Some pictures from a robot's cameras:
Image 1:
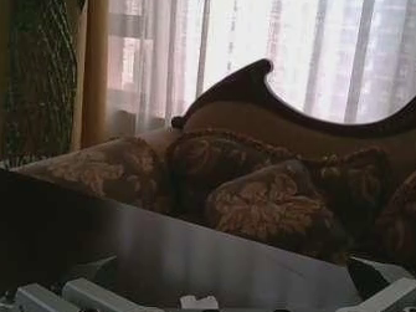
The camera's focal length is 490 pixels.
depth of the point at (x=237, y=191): 1.41 meters
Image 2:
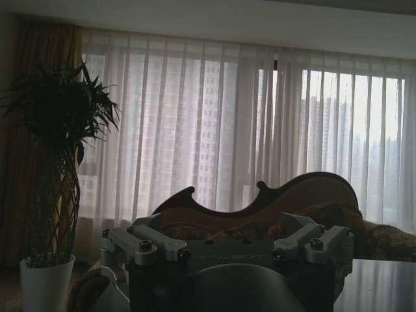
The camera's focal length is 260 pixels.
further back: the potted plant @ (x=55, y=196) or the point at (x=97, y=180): the point at (x=97, y=180)
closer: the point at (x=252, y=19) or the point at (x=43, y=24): the point at (x=252, y=19)
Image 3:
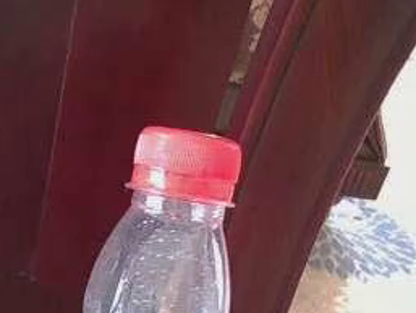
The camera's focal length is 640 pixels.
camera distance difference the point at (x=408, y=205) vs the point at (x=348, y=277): 0.36 meters
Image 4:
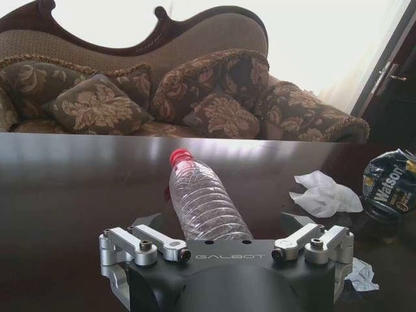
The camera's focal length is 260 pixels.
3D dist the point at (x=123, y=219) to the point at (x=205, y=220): 0.10 meters
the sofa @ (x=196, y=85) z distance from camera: 1.44 meters
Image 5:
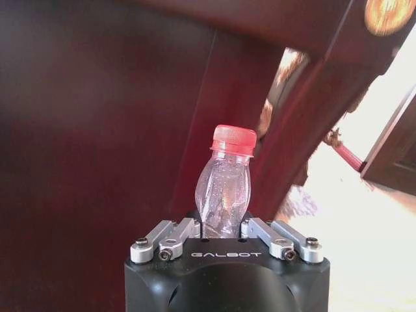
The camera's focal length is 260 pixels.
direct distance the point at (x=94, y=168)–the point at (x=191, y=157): 0.33 meters
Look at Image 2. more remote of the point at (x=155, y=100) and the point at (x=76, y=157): the point at (x=155, y=100)
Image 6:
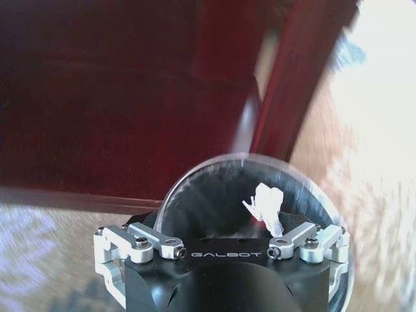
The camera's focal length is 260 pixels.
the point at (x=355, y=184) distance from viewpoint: 0.68 meters
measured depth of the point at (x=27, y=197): 0.52 meters
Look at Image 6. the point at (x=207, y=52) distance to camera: 0.72 meters
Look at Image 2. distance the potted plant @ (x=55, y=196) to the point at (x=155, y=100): 1.28 meters
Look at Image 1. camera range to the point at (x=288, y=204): 1.31 meters
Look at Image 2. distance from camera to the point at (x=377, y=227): 1.70 meters
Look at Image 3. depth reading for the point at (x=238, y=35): 0.73 meters
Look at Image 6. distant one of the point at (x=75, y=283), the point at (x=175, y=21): the point at (x=175, y=21)
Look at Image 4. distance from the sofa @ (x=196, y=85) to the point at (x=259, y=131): 0.46 meters
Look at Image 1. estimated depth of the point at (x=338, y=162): 1.46 meters
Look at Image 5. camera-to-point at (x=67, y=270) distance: 0.61 meters
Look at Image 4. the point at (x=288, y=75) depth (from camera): 2.14 meters
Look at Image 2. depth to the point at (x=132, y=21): 2.22 meters
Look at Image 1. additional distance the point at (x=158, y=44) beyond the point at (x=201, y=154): 1.03 meters
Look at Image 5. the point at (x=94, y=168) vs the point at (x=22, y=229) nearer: the point at (x=22, y=229)
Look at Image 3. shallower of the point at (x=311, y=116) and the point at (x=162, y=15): the point at (x=311, y=116)
